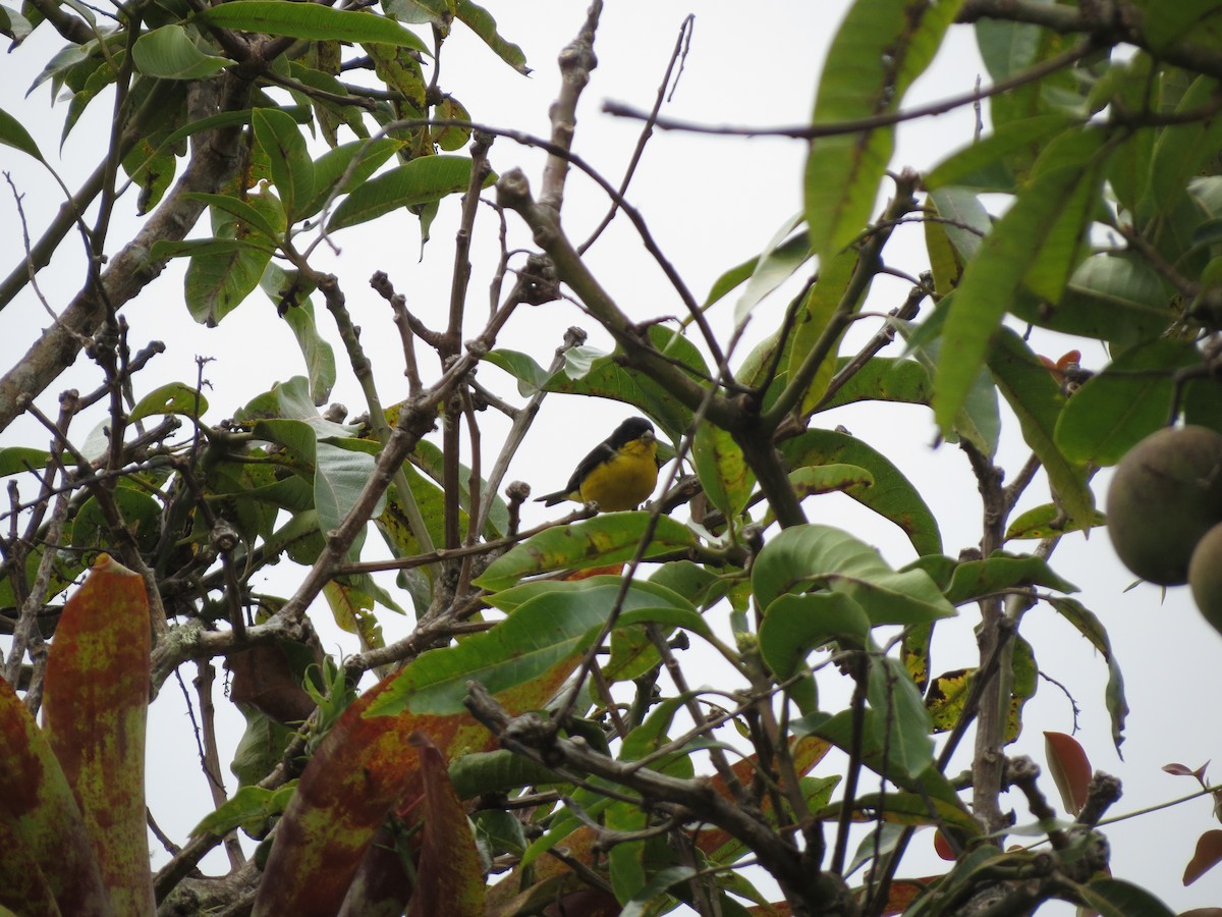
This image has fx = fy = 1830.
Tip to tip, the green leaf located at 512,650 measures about eighteen centimetres.
